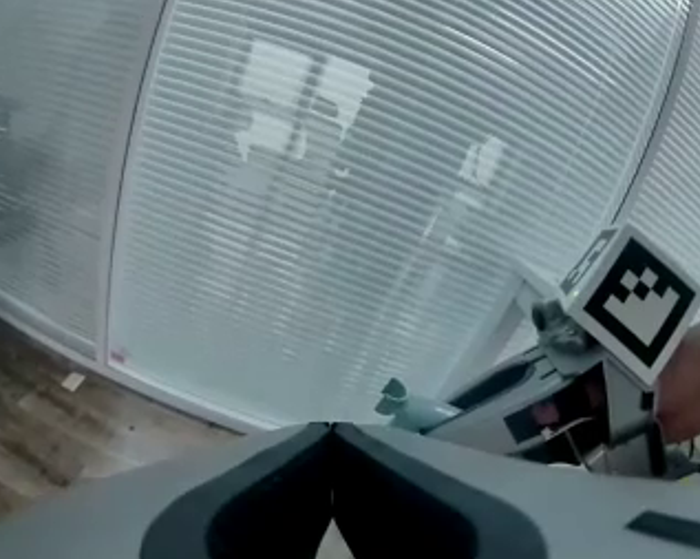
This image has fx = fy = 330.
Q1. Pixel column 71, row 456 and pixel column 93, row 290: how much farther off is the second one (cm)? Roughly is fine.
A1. 16 cm

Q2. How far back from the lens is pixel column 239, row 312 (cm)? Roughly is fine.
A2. 78 cm

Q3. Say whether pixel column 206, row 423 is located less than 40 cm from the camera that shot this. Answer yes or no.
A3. No

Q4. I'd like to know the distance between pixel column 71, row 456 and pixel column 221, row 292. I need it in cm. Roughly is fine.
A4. 56 cm

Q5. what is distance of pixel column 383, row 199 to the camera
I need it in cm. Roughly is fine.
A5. 68 cm

